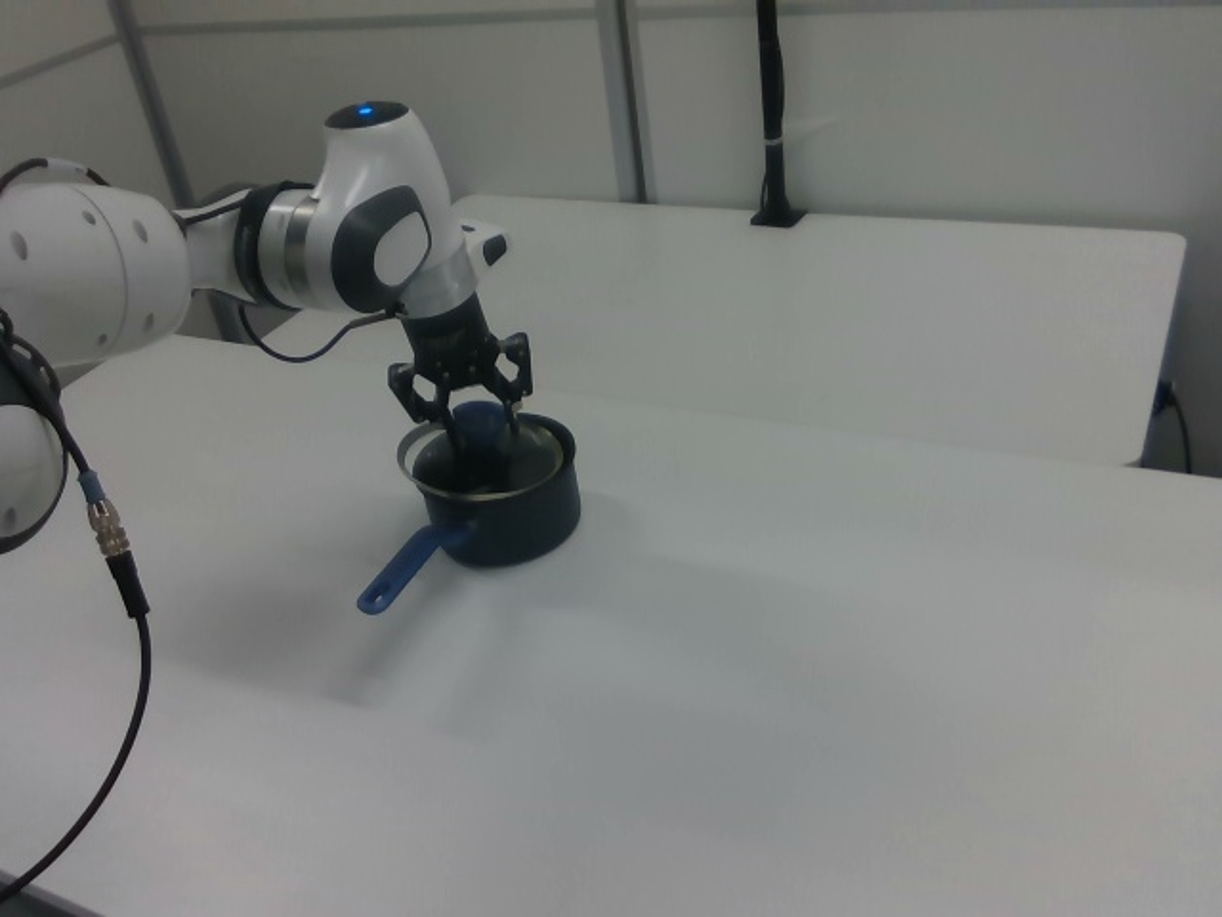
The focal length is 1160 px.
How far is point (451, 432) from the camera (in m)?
1.159
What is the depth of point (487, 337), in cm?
109.4
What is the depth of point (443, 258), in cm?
100.4
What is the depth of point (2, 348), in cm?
60.6
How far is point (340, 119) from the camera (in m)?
0.936
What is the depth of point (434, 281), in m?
1.009
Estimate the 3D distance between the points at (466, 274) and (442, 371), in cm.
11.0
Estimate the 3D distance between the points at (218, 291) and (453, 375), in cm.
24.0
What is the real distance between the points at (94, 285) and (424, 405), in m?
0.489
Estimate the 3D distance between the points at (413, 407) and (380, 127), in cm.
30.0
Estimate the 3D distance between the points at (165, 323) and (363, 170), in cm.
24.6
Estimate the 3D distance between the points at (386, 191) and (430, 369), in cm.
22.2
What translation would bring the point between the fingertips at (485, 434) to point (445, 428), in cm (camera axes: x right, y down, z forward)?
-3.7, -0.5, -2.5
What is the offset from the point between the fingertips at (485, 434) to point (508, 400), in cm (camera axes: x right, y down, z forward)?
2.7, -3.3, -4.0
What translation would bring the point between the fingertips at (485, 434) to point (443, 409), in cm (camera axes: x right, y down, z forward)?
-3.7, -2.4, -4.2
